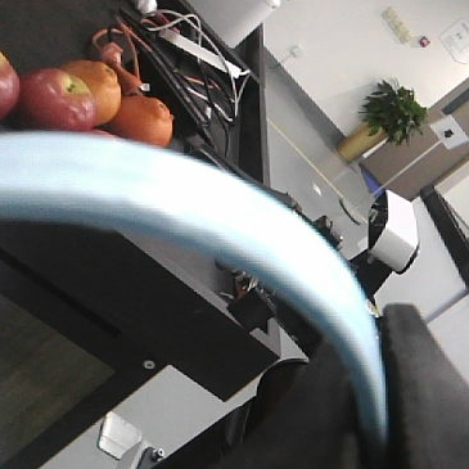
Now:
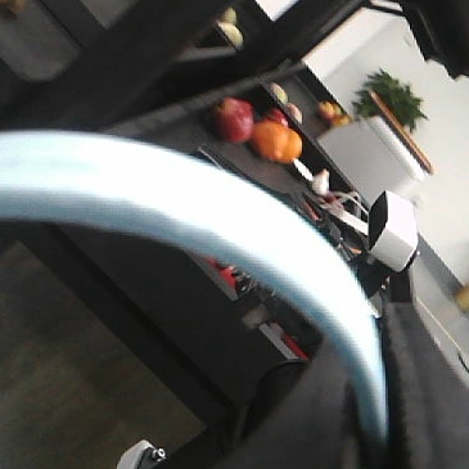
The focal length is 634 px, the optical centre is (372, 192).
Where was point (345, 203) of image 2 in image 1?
[179, 26]
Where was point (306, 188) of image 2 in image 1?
[128, 6]
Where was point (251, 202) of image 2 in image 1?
moved
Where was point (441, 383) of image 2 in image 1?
on the gripper
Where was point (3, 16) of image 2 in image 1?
out of view
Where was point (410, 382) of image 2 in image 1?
on the gripper
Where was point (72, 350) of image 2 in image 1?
out of view
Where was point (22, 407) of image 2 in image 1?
out of view
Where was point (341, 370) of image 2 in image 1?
on the gripper
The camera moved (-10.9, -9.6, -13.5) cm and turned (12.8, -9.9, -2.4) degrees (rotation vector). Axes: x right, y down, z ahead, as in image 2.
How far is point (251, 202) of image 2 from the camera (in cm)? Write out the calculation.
Same point in image 1: it moved, so can't triangulate
Estimated depth: about 8.6 cm
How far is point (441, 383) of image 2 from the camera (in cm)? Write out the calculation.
Same point in image 1: it moves with the camera, so can't triangulate
Estimated depth: about 8.8 cm
